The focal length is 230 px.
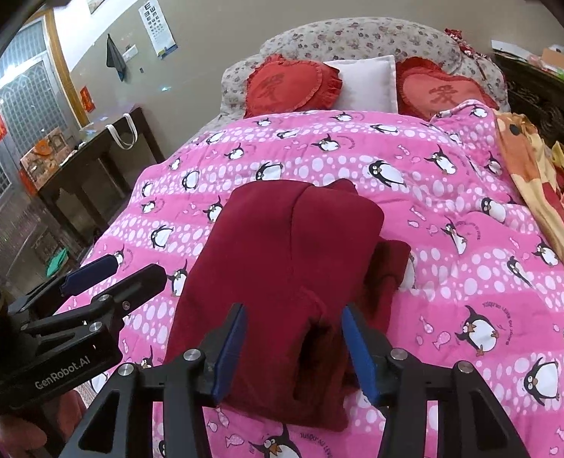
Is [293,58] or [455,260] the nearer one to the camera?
[455,260]

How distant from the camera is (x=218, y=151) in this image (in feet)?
1.55

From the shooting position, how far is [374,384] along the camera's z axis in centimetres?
5.9

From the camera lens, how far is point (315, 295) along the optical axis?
169 mm

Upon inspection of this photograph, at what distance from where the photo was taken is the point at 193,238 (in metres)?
0.36

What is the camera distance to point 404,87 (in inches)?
26.17

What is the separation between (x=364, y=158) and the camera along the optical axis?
0.31m

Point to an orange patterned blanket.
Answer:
(535,178)

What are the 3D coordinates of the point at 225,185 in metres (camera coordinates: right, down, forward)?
(-0.103, -0.080, 0.413)

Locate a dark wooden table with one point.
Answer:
(85,170)

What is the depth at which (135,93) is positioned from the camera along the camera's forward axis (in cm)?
134.3

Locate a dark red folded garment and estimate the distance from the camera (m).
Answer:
[289,254], 0.205 m

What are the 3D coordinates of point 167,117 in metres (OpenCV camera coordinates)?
(-0.874, -0.870, 1.487)

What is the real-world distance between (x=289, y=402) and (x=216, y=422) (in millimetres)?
100

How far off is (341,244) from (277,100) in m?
0.72

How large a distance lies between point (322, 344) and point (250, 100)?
0.92 metres

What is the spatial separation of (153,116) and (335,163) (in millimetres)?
1789

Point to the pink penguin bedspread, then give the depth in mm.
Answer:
(459, 246), 237 mm

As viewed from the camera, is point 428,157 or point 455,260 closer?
point 455,260

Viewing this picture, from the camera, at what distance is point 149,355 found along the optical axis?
22.8 centimetres

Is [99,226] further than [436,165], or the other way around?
[99,226]
